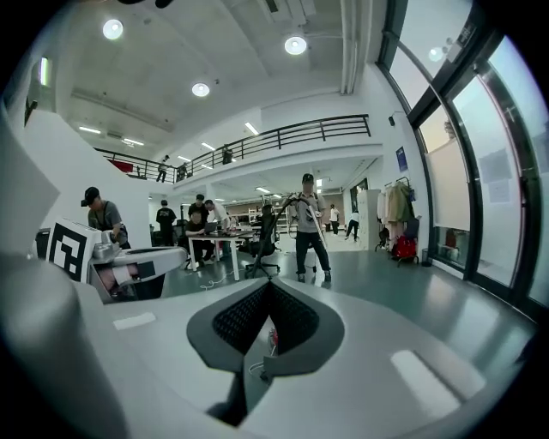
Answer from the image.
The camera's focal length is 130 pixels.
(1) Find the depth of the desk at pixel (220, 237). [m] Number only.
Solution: 1.947
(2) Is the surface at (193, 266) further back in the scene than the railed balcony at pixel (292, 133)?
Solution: nope
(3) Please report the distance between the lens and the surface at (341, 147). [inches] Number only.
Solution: 104.5
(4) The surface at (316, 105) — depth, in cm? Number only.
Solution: 304.1
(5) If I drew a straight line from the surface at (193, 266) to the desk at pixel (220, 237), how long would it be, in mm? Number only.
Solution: 1010
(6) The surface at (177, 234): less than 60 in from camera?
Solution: nope
